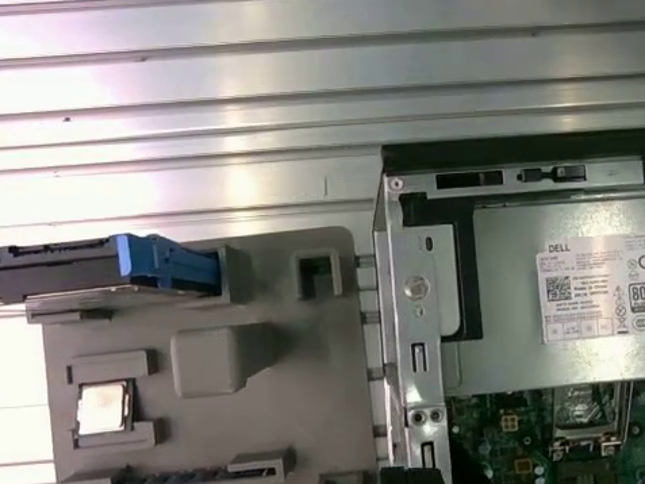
estimated width of the square metal processor chip at (103, 402): 1.4 inches
